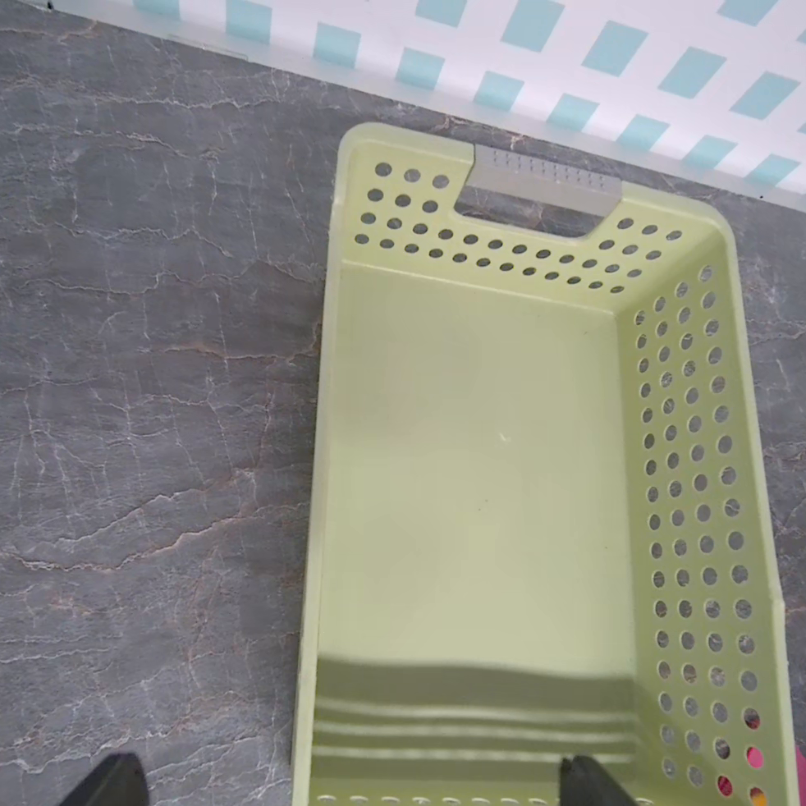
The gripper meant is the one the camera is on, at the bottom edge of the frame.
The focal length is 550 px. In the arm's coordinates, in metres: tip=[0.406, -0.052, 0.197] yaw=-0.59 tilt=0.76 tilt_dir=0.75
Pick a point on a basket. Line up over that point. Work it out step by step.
Basket: pixel (542, 589)
Spot straight below the gripper: (261, 692)
Gap right in the image ≈ 0.154 m
Gap up in the image ≈ 0.047 m
Image right, in the arm's axes = (cos(yaw), sin(yaw)) = (cos(-0.59), sin(-0.59)) = (0.831, -0.556)
Image up, in the arm's axes = (-sin(yaw), cos(yaw)) = (0.556, 0.831)
Move = gap right × image right + gap up × image up = 0.154 × (0.831, -0.556) + 0.047 × (0.556, 0.831) = (0.154, -0.047) m
Goal = tip + move = (0.406, -0.052) + (0.154, -0.047) = (0.560, -0.099) m
Length of the move = √(0.154² + (-0.047)²) = 0.161 m
Lined up already (within 0.02 m)? 0.161 ≥ 0.02, so no
